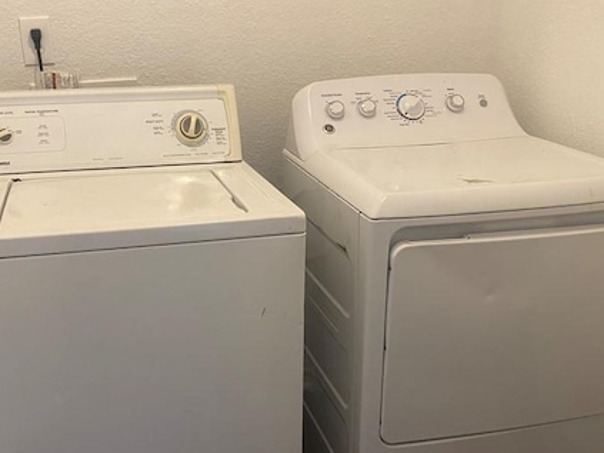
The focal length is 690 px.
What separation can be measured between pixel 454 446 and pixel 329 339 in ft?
1.11

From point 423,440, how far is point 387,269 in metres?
0.40

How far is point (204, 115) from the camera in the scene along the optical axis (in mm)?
1620

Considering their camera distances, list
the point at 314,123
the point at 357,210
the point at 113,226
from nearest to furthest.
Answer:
the point at 113,226, the point at 357,210, the point at 314,123

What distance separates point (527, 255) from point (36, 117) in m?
1.07

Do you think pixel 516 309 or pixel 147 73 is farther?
pixel 147 73

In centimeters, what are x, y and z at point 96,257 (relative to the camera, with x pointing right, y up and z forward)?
(-33, -5, 109)

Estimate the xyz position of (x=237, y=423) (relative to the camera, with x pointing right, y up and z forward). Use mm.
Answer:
(-119, -365, 1266)

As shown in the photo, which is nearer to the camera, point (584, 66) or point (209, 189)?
point (209, 189)

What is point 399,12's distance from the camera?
6.49 ft

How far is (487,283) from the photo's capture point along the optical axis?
4.39 ft

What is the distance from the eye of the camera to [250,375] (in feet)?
4.08

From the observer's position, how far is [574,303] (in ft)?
4.63

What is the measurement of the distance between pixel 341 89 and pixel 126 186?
0.61 meters

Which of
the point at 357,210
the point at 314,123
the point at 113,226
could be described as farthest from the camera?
the point at 314,123

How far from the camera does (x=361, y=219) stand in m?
1.28

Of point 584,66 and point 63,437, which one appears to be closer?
point 63,437

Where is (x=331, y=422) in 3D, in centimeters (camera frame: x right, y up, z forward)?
(7, -44, 157)

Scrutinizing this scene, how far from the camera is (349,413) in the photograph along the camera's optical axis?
4.71 feet

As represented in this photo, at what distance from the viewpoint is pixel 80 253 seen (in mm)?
1083

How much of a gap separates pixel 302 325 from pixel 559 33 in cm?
104

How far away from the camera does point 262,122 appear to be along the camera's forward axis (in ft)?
6.35

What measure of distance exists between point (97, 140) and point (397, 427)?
2.93 feet
